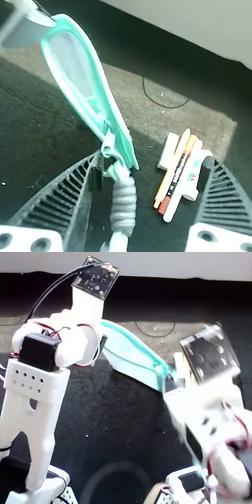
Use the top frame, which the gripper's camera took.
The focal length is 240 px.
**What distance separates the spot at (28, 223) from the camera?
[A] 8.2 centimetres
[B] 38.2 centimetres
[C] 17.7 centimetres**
A

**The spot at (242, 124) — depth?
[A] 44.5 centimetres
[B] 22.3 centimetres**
A

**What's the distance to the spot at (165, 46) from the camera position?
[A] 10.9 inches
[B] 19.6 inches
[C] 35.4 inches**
B

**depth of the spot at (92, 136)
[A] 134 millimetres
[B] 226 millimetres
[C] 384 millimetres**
C

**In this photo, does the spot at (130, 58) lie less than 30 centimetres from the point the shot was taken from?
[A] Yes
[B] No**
B

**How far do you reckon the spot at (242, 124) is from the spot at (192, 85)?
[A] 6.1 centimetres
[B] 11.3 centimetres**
B

